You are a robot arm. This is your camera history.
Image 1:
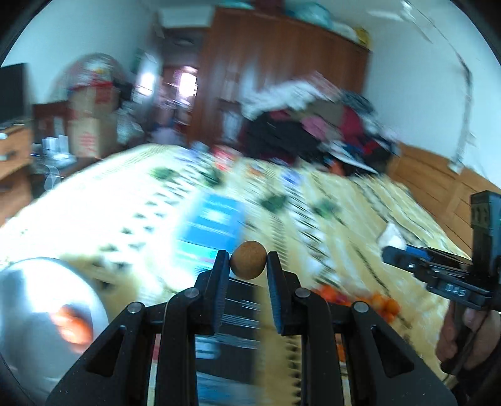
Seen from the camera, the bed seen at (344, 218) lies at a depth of 0.76 m.
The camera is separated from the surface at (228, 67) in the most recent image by 1.58 m.
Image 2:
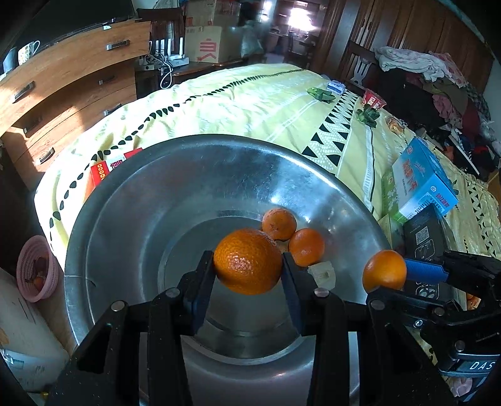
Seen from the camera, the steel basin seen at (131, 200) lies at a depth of 0.14 m.
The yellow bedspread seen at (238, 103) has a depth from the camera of 0.44 m.
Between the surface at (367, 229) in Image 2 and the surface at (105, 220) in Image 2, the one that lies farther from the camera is the surface at (367, 229) in Image 2.
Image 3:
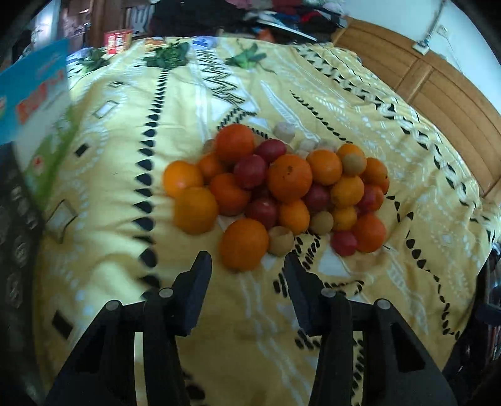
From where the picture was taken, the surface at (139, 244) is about 0.12 m away.
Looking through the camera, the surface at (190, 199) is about 0.13 m away.
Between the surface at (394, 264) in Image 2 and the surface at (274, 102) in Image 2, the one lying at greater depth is the surface at (274, 102) in Image 2.
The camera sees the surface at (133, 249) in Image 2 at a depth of 0.13 m.
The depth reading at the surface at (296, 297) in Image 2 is 0.07 m.
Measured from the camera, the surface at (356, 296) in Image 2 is 0.16 m away.
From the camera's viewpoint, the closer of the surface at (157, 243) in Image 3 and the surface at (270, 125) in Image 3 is the surface at (157, 243) in Image 3.
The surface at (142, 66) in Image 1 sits 1.46 m from the camera.
